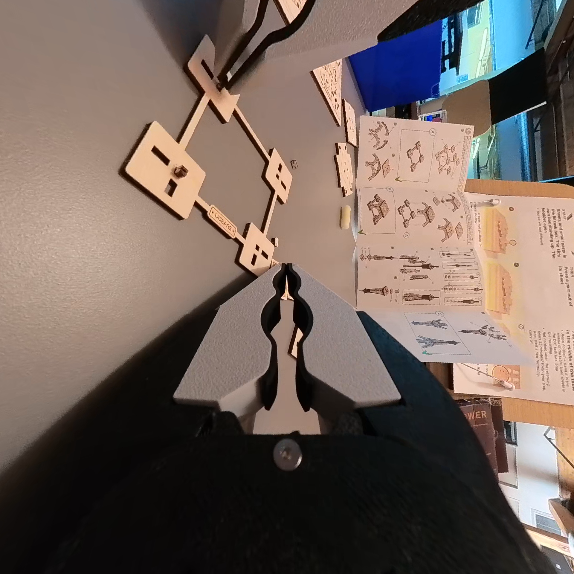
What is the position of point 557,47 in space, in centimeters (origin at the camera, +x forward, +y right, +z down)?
(443.8, 497.7, -442.1)

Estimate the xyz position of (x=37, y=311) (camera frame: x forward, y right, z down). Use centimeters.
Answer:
(6.2, -6.4, 0.6)

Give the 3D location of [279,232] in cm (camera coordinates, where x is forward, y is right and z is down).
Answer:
(16.2, -0.5, -3.7)

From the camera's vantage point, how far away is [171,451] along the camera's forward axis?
50mm

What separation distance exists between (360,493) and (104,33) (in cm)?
14.2

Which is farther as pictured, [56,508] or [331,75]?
[331,75]

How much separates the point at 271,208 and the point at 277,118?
67 millimetres

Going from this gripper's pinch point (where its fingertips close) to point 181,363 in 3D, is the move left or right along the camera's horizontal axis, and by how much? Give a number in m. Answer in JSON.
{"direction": "left", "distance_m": 0.032}

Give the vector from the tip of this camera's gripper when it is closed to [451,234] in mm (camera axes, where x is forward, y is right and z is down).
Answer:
(177, 226, -57)

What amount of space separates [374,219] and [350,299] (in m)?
0.116

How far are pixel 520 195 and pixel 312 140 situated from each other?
36.3cm

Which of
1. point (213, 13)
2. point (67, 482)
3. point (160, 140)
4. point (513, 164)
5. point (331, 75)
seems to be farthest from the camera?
point (513, 164)

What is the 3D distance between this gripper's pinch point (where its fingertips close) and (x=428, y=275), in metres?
0.249

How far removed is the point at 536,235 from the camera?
1.141ft

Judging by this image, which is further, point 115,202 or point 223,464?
point 115,202

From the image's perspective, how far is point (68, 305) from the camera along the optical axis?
68 millimetres

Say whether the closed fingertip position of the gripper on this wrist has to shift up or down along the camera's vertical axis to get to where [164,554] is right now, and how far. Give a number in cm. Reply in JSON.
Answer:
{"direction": "down", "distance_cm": 5.7}

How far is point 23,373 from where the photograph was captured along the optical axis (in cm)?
6.0

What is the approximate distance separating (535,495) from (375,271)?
756.3 cm

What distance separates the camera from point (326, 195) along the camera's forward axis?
0.238 metres

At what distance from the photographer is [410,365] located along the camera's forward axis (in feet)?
0.240

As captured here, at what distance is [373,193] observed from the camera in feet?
1.084

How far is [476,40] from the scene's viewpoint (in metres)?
4.454

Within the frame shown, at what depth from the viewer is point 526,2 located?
442.8cm

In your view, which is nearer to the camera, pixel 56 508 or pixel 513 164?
pixel 56 508

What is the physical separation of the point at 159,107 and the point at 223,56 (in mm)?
37

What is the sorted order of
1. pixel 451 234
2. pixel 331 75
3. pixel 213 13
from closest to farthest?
pixel 213 13
pixel 331 75
pixel 451 234
